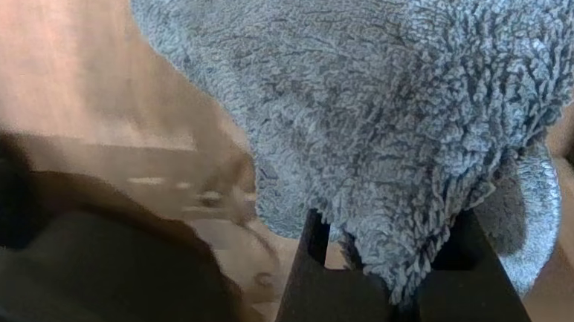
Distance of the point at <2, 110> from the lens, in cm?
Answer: 49.7
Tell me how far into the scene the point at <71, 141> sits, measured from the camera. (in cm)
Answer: 51.4
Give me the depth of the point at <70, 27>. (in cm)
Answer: 44.1
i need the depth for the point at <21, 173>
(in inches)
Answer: 20.4
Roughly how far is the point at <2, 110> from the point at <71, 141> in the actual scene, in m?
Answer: 0.067
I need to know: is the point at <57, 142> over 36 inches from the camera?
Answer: no
